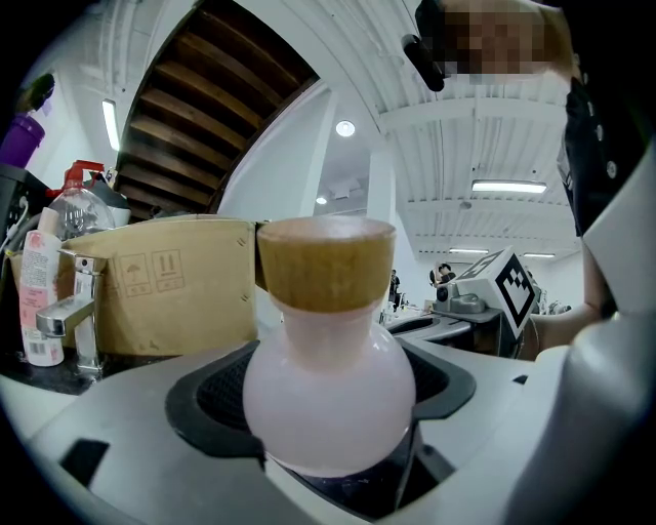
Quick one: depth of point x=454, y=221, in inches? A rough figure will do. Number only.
125
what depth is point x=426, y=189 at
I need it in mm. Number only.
2393
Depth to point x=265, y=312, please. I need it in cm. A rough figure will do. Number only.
76
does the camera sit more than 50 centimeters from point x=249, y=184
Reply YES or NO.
YES
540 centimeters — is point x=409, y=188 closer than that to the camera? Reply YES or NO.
YES
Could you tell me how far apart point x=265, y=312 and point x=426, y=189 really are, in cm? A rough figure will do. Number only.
314
